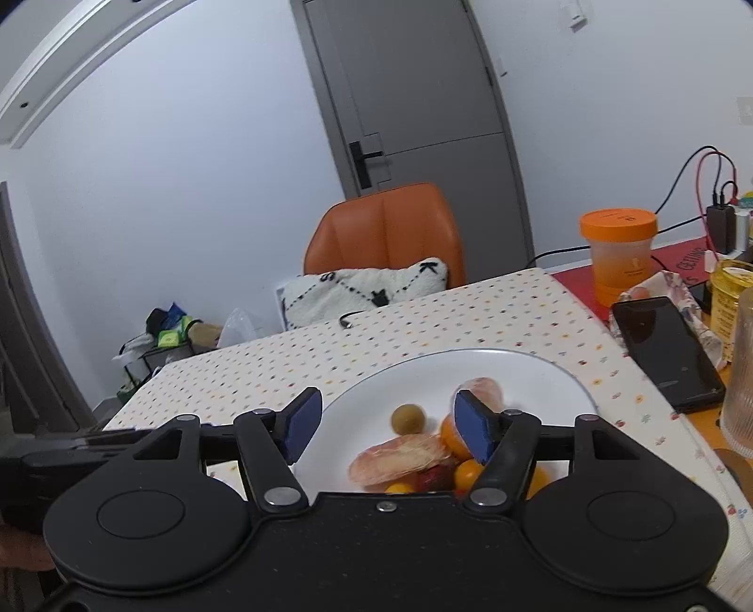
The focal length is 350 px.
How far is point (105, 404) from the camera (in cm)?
207.0
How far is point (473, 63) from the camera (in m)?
1.41
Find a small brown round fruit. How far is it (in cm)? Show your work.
Position in the image: (407, 418)
Opposite edges: (391, 421), (425, 417)
Size in pixels = sqrt((425 - 391)^2 + (421 - 417)^2) = 34 px
Real size ≈ 2.7 cm
Distance from the camera = focal length * real size / size in pixels = 350 * 2.7 / 34 = 27.8 cm
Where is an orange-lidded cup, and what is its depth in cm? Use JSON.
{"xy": [618, 254], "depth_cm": 33.3}
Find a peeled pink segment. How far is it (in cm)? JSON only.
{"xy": [400, 459], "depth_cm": 21.5}
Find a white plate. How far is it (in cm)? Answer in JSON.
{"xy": [527, 372], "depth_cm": 25.9}
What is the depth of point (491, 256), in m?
1.79
